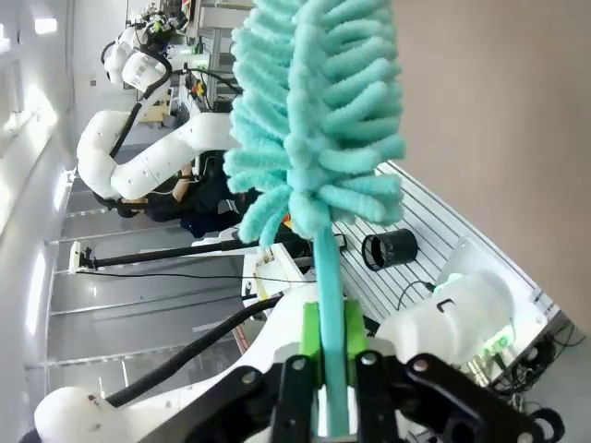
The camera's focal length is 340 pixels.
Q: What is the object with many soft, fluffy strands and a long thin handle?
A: A fluffy duster
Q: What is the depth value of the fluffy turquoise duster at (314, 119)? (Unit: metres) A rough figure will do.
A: Approx. 0.11 m.
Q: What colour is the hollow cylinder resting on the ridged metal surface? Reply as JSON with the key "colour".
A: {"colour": "black"}
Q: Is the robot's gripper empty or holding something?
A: The gripper is holding something.
